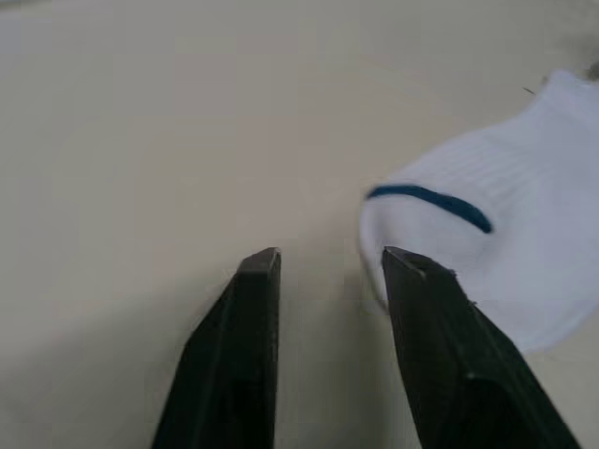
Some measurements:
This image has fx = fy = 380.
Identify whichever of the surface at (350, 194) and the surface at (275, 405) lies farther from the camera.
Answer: surface at (350, 194)
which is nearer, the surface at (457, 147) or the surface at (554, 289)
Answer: surface at (554, 289)
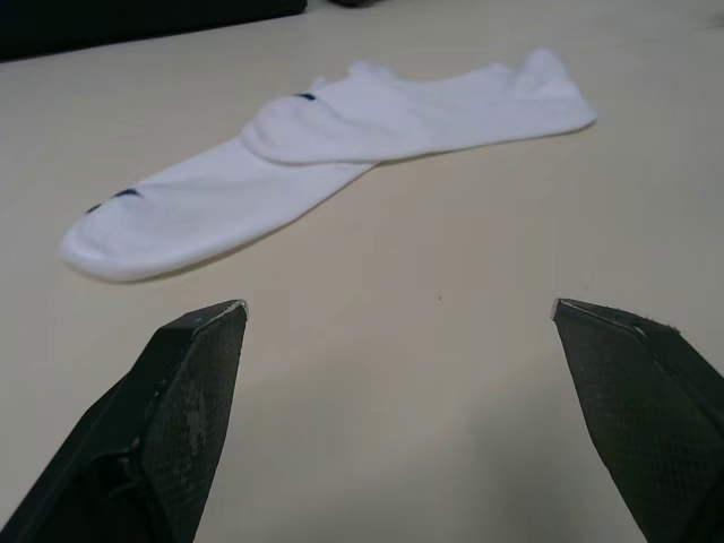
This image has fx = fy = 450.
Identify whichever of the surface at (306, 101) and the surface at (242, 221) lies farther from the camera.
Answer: surface at (306, 101)
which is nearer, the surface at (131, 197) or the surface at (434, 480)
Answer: surface at (434, 480)
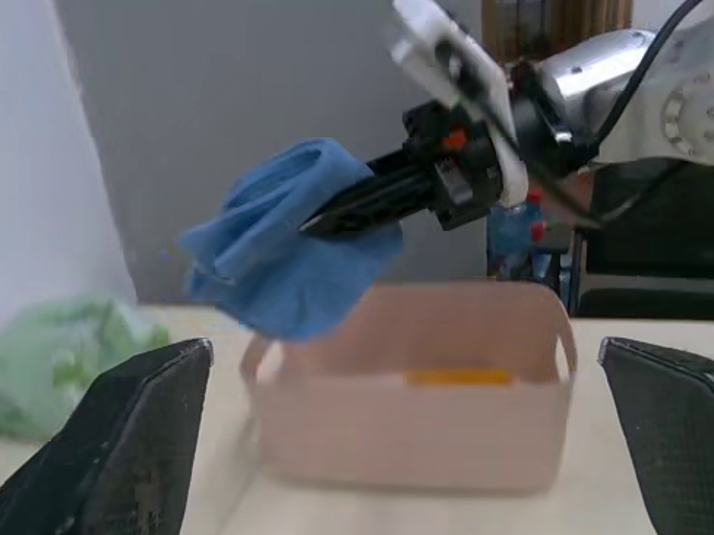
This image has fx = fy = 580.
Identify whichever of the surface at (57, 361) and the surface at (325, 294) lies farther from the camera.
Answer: surface at (57, 361)
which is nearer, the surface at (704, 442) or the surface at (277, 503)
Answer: surface at (704, 442)
